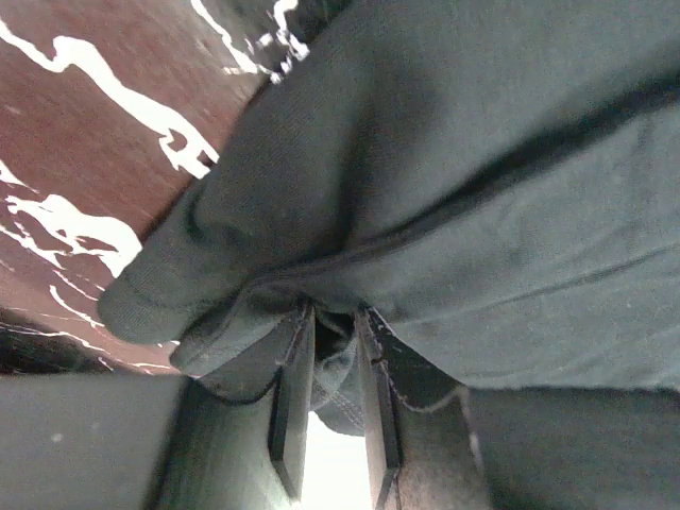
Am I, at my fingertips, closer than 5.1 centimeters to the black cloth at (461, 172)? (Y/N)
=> N.
